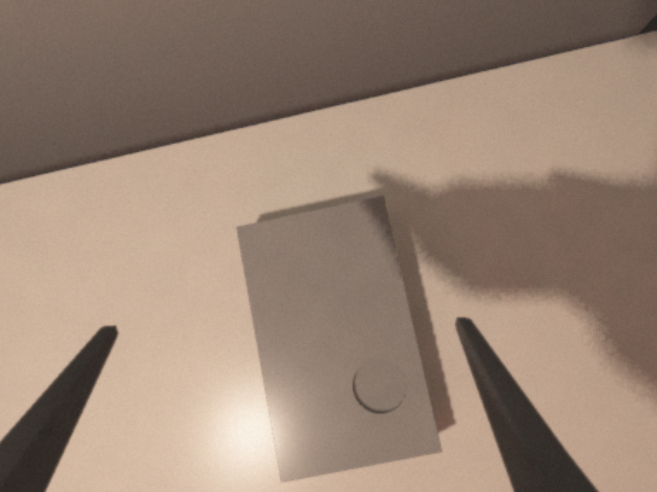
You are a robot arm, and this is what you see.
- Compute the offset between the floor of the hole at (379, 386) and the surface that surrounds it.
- 0.5 cm
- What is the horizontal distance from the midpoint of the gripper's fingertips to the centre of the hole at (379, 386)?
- 6.0 cm
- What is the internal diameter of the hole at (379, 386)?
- 4.0 cm
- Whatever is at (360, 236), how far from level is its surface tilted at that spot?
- 0°
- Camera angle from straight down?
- 10°
